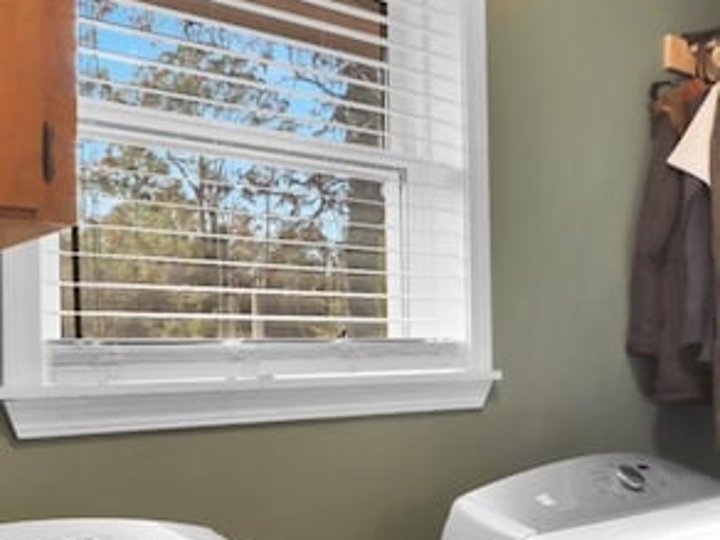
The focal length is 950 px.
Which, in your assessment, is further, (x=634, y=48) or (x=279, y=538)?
(x=634, y=48)

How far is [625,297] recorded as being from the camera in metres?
2.40

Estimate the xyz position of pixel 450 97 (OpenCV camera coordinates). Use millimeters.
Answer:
(202, -382, 2096)

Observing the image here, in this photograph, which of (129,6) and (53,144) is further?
(129,6)

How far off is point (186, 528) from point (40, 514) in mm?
235

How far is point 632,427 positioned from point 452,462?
2.10 ft

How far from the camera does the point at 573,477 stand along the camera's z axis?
73.3 inches

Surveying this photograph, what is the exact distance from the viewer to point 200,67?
1.78m

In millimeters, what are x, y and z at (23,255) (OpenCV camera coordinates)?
(-503, -21, 1469)

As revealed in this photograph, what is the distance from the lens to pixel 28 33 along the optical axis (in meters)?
1.12

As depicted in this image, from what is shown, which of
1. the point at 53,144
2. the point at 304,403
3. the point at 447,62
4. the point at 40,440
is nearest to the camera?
the point at 53,144

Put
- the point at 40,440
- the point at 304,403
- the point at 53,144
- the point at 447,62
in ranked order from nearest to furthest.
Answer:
the point at 53,144 < the point at 40,440 < the point at 304,403 < the point at 447,62

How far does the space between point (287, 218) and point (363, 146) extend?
0.24m

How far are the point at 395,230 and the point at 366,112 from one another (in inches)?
10.2

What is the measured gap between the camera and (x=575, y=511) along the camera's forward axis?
177 cm

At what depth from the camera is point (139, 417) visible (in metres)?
1.57

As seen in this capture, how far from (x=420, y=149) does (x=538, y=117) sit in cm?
34

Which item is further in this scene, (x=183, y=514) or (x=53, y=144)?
(x=183, y=514)

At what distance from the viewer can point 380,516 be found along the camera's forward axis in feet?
6.14

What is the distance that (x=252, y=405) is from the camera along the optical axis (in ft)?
5.57

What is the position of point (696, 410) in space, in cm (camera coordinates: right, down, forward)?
(94, 39, 256)

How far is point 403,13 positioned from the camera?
2116 millimetres

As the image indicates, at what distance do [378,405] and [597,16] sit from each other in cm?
120
